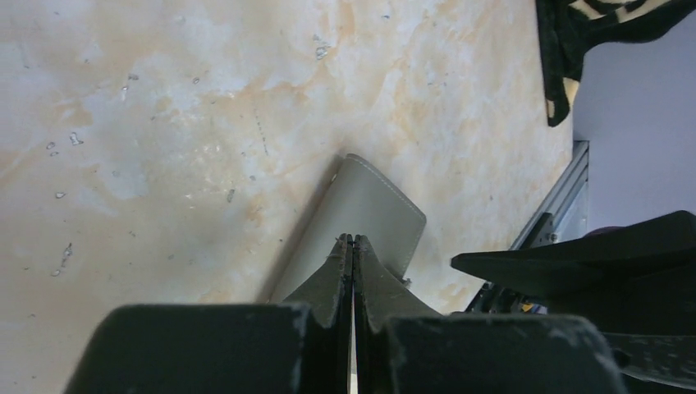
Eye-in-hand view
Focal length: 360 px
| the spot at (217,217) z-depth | 155 millimeters |
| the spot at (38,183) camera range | 111 millimeters |
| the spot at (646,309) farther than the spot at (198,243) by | 29 millimeters |
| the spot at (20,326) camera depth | 112 millimeters |
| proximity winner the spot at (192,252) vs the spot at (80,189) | The spot at (80,189) |
